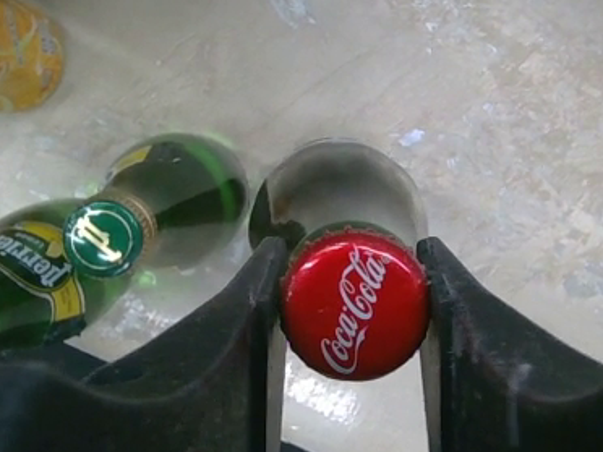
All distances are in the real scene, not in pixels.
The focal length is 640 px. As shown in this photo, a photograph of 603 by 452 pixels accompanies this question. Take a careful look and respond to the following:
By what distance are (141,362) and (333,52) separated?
0.329m

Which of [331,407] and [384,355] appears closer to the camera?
[384,355]

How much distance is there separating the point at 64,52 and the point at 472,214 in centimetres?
26.7

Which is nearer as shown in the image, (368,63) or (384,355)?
(384,355)

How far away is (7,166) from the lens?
39.3 cm

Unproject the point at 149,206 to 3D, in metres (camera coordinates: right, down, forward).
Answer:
(-0.054, -0.007, 0.235)

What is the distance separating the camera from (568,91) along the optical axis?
1.272ft

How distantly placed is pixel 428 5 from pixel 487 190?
121 millimetres

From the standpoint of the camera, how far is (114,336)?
1.335ft

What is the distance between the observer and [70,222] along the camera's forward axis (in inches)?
8.22

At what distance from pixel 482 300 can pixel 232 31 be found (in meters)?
0.318

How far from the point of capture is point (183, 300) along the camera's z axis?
0.404 metres

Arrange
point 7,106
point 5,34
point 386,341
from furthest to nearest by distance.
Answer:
point 7,106
point 5,34
point 386,341

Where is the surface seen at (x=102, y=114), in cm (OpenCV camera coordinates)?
(-11.8, -6.7, 38.9)

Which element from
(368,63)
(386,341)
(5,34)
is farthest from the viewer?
(368,63)

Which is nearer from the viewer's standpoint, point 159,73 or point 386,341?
point 386,341

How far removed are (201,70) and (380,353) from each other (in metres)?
0.306

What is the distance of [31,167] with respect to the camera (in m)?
0.393

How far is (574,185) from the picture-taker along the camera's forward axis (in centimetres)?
39.5

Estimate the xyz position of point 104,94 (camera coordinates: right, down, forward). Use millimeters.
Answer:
(-117, -79, 387)

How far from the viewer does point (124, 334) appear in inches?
16.02

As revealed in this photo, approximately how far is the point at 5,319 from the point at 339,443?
0.779ft

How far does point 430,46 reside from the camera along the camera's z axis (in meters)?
0.384
